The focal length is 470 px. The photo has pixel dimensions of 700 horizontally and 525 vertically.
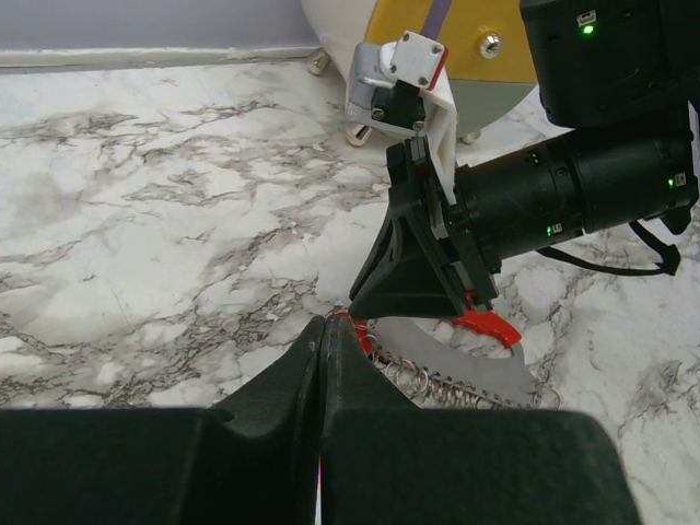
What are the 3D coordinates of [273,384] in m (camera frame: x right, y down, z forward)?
(-0.014, 0.023, 0.090)

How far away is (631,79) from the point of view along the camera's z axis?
0.203m

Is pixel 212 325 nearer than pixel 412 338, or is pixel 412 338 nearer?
pixel 212 325

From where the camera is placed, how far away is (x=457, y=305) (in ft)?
0.956

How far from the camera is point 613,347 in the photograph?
436 millimetres

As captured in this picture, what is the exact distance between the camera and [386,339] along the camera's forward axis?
0.363 metres

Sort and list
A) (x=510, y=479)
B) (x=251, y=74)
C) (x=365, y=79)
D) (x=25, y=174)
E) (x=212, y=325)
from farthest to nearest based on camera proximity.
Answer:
(x=251, y=74) → (x=25, y=174) → (x=212, y=325) → (x=365, y=79) → (x=510, y=479)

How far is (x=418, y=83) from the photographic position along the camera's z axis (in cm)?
20.1

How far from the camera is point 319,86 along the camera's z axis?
0.545 metres

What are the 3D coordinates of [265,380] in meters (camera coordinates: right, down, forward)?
(-0.017, 0.023, 0.093)

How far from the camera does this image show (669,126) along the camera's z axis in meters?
0.219

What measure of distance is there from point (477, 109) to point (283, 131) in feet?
0.668

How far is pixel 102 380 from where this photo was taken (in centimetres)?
28.4

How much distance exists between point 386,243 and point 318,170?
17.7 cm

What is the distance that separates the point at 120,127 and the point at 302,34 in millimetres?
273

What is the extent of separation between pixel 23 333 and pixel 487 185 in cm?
28.7

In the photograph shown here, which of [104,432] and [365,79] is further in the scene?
[365,79]

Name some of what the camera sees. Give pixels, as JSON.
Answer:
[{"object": "keyring", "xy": [446, 371]}]
